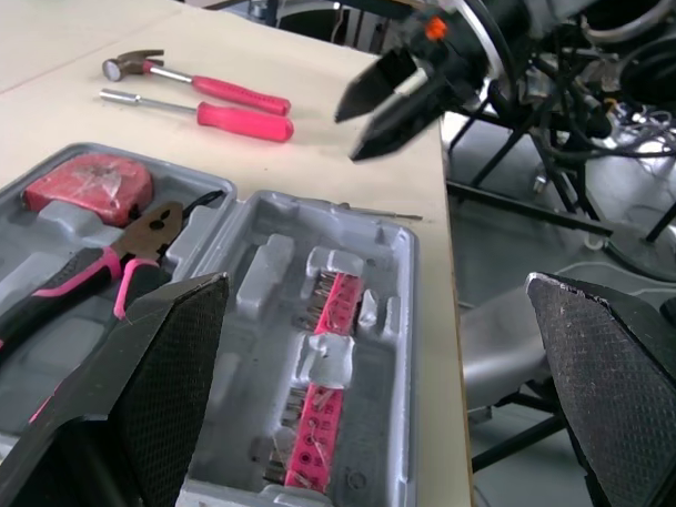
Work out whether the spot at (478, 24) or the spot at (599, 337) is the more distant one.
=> the spot at (478, 24)
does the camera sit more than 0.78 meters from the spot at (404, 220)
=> no
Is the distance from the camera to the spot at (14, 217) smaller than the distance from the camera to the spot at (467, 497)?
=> no
